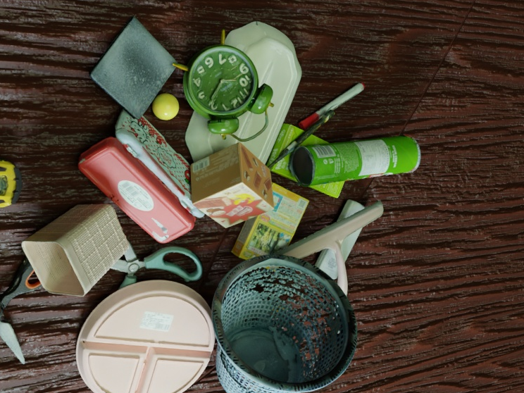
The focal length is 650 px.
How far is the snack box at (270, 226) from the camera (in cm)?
111.4
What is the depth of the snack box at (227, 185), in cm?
100.0
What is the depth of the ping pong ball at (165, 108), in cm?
97.1
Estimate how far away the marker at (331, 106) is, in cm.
113.1
